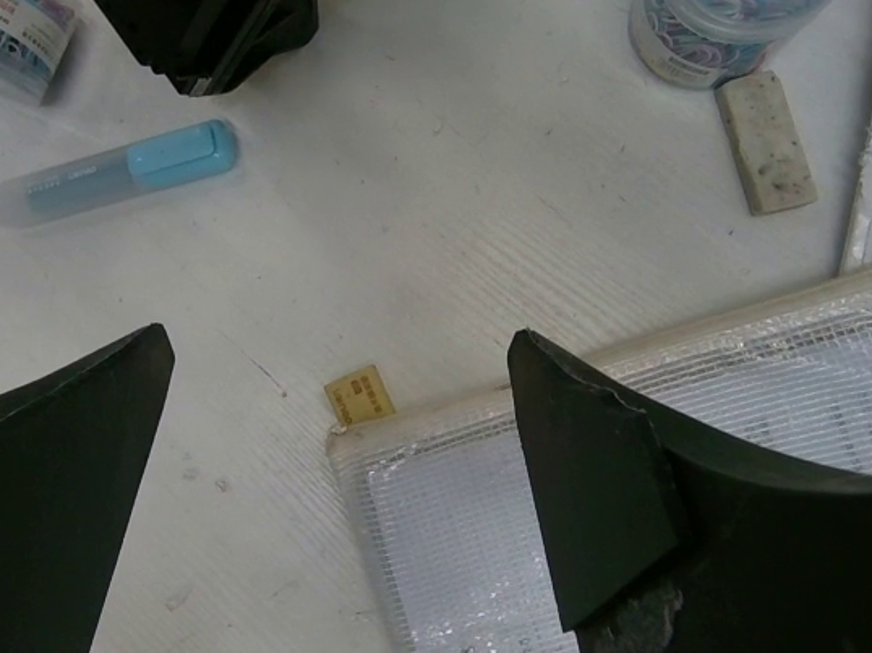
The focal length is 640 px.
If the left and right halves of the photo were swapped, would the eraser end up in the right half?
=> No.
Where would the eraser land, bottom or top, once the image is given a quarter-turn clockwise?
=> Bottom.
